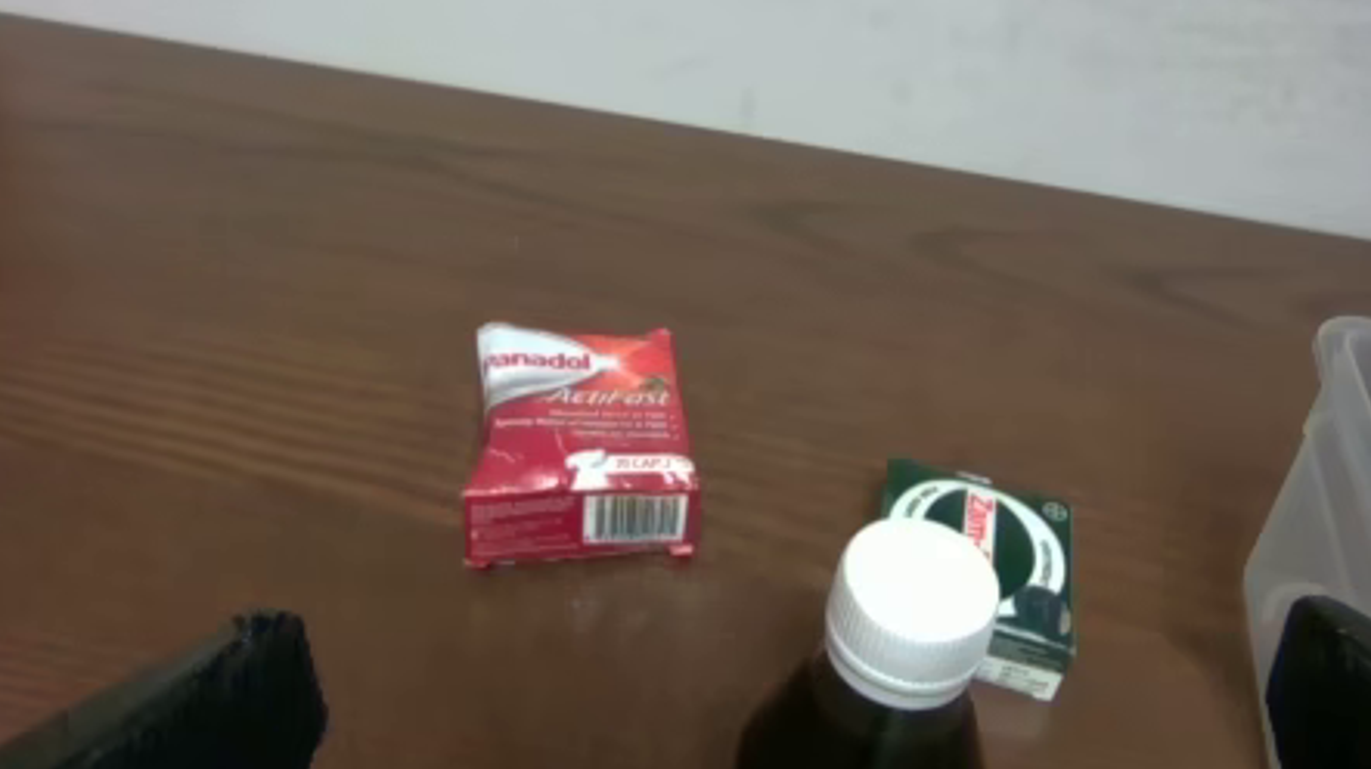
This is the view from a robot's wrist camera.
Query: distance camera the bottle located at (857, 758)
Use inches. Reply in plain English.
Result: The bottle located at (857, 758) lies at roughly 7.3 in from the camera.
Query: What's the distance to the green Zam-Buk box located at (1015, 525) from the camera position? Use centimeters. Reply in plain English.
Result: In camera coordinates, the green Zam-Buk box located at (1015, 525) has a depth of 31.7 cm.
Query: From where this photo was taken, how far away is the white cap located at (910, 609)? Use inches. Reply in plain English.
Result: The distance from the camera to the white cap located at (910, 609) is 6.9 in.
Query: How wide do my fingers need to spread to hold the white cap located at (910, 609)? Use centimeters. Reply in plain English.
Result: The width across the white cap located at (910, 609) works out to 2.7 cm.
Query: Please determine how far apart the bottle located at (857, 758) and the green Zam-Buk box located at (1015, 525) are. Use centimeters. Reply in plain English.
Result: From the bottle located at (857, 758) to the green Zam-Buk box located at (1015, 525) it is 14.5 cm.
